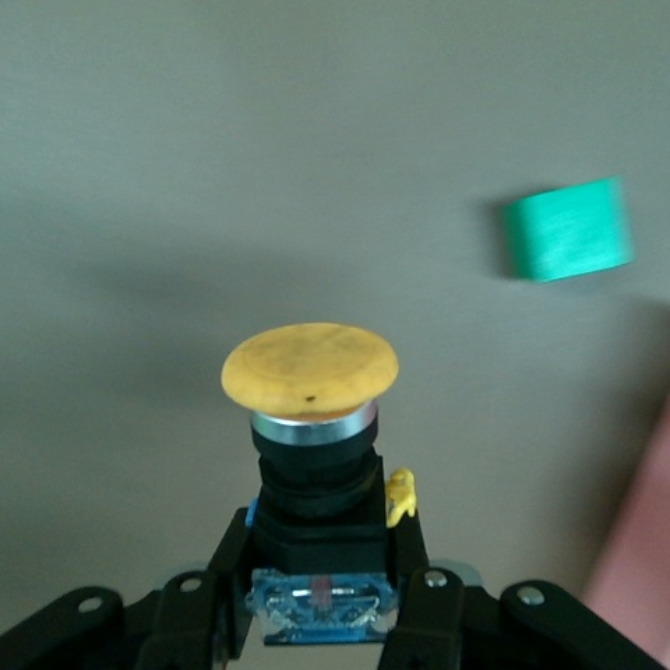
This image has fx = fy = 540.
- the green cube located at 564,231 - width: 6.4 cm
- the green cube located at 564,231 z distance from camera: 29.7 cm
